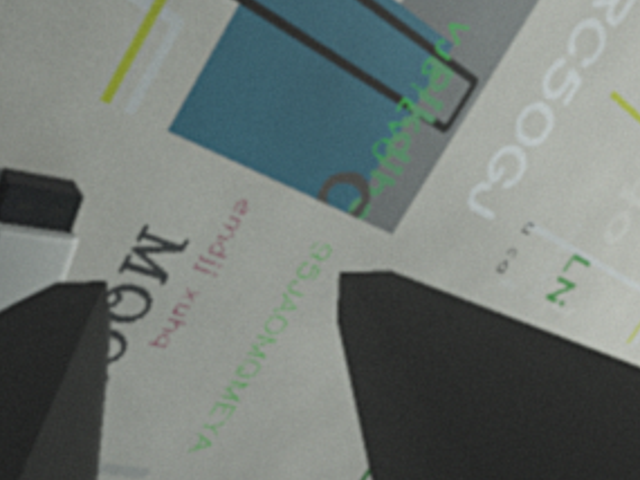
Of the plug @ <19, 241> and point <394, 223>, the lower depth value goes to the plug @ <19, 241>.
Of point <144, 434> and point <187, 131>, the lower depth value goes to point <187, 131>.
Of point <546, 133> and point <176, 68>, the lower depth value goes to point <176, 68>.
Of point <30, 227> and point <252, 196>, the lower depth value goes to point <30, 227>.
